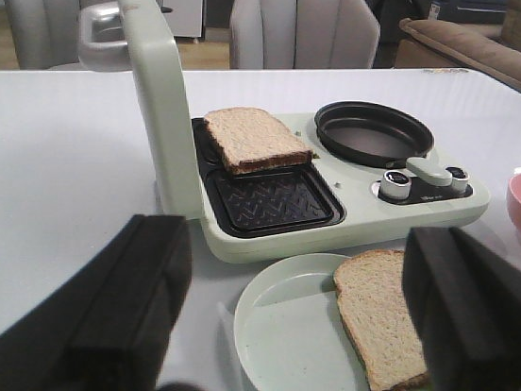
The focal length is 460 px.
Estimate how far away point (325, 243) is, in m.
0.477
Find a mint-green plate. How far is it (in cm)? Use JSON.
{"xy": [294, 346], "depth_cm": 40.4}
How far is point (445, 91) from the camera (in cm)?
103.7
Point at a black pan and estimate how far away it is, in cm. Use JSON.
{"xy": [371, 135], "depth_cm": 66.7}
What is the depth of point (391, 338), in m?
0.408
